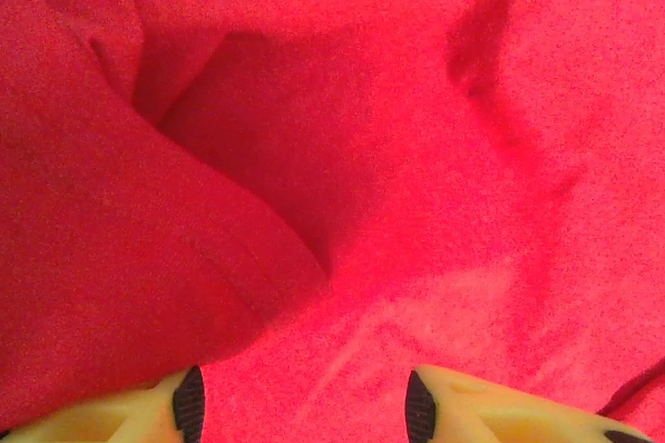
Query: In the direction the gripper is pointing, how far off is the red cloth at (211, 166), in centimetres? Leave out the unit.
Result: 2.9
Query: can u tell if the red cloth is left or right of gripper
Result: left
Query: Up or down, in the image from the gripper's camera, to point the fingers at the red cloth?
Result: up
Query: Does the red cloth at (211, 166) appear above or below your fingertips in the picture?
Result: above
